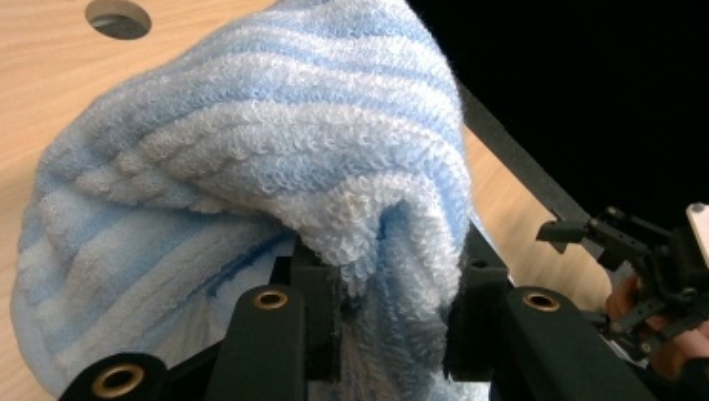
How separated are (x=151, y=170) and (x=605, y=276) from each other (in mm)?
511

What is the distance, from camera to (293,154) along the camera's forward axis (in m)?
0.080

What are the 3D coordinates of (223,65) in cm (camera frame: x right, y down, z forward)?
(-2.7, -2.8, 8.6)

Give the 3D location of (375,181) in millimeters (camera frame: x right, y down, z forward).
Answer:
(4, -3, 75)

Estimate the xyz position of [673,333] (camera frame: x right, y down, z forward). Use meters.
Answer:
(0.240, 0.100, 0.311)

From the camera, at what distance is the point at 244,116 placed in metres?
0.082

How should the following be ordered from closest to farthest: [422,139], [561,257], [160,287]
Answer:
[422,139] → [160,287] → [561,257]

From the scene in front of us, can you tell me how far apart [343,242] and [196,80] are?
4.7 centimetres

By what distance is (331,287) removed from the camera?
0.078 metres

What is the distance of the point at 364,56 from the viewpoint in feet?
0.288

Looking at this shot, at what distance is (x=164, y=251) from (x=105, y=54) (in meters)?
0.292

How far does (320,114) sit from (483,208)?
15.08 inches

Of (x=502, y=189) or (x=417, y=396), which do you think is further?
(x=502, y=189)

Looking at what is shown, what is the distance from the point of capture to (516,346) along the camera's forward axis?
2.59 inches

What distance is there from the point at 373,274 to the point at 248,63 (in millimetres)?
50

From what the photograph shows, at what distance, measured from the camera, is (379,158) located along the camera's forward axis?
7.6 centimetres

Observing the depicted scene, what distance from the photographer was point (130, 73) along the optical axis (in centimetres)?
32.3

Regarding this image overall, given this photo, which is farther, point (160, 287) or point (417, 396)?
point (160, 287)

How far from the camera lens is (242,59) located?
8.6 cm

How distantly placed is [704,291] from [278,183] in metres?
0.366

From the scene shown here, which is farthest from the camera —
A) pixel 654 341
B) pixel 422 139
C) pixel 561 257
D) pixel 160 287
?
pixel 561 257

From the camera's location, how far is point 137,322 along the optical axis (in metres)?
0.109

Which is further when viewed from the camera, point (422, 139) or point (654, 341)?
point (654, 341)
